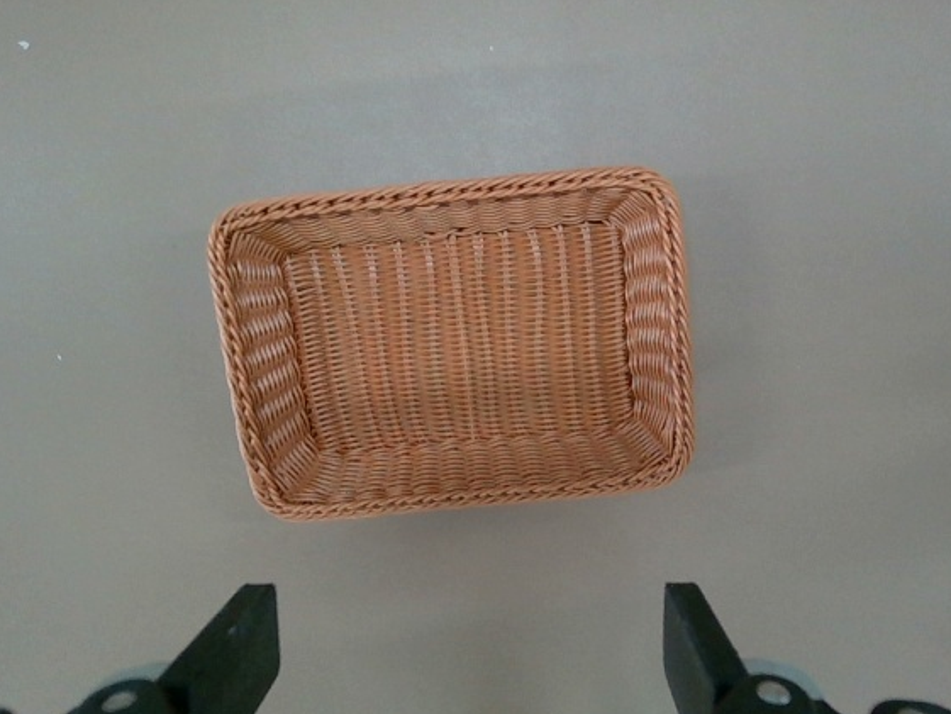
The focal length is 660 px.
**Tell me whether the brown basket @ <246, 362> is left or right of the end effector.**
I'm going with left.

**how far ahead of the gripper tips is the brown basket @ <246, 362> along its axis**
0.318 m forward.

